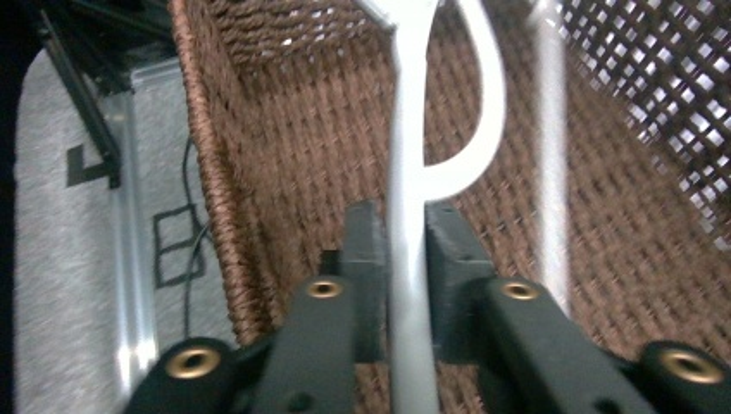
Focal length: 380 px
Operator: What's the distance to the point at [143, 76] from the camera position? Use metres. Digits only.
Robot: 1.24
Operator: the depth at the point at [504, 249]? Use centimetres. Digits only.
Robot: 24
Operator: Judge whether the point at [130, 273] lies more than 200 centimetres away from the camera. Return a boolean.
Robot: false
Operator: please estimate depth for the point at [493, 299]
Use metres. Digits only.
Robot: 0.07
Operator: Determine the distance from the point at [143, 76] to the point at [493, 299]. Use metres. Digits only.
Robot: 1.47
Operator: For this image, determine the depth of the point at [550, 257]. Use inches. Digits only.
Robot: 9
